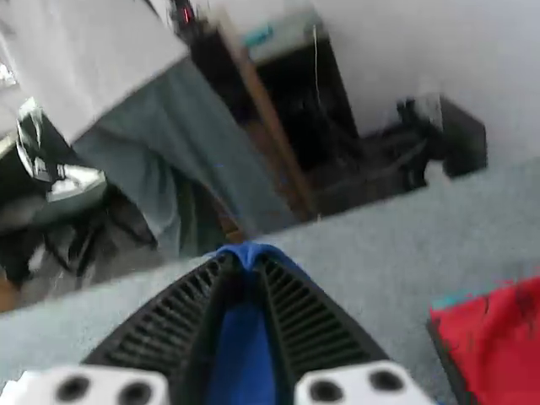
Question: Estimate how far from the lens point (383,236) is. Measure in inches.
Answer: Around 20.7 inches

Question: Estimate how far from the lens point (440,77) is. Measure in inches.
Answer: Around 53.5 inches

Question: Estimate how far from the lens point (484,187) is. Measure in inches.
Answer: Around 20.3 inches

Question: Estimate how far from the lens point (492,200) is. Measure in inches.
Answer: Around 19.4 inches

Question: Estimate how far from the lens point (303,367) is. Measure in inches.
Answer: Around 3.2 inches

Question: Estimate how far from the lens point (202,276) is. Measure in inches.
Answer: Around 4.5 inches

